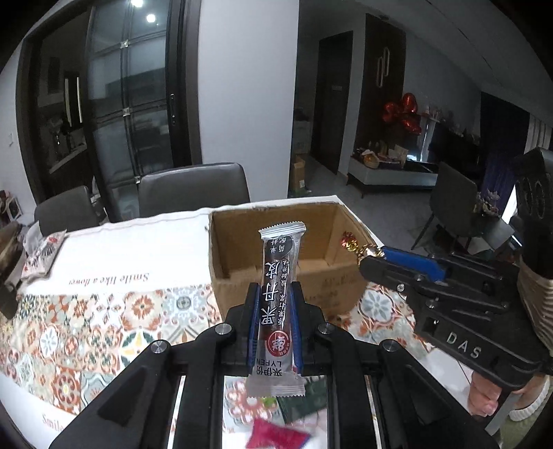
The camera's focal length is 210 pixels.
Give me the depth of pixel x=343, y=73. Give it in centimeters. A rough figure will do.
206
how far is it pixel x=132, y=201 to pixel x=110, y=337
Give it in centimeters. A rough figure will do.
142
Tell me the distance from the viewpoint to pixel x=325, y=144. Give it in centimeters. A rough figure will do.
300
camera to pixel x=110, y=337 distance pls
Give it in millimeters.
278
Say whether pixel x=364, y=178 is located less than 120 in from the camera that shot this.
Yes
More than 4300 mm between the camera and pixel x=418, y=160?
No
